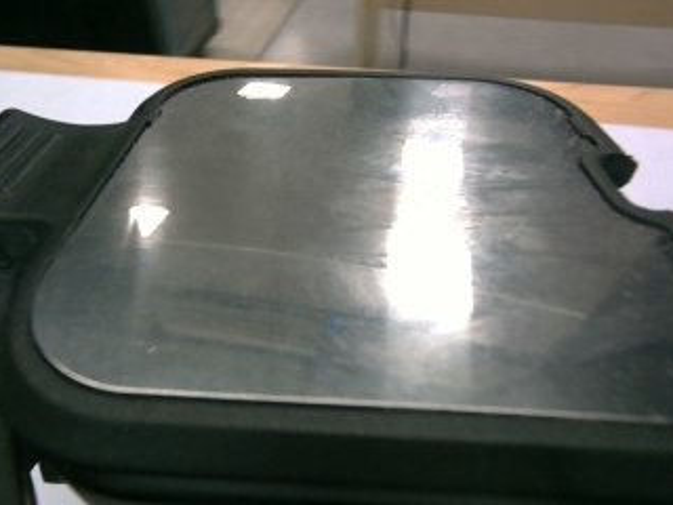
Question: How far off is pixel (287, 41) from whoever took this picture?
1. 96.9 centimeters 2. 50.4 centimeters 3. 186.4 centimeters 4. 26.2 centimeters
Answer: 3. 186.4 centimeters

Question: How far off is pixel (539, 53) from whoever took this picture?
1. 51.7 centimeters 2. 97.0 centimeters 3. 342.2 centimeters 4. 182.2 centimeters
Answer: 4. 182.2 centimeters

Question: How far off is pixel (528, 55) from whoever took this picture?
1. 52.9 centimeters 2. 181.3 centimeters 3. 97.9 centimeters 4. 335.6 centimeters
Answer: 2. 181.3 centimeters

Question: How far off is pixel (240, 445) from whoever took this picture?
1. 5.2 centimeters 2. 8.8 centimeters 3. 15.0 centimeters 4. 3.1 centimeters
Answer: 1. 5.2 centimeters

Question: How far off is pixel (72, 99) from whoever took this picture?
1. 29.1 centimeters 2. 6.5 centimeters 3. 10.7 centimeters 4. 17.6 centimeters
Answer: 1. 29.1 centimeters

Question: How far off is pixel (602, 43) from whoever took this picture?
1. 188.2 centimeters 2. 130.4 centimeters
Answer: 1. 188.2 centimeters

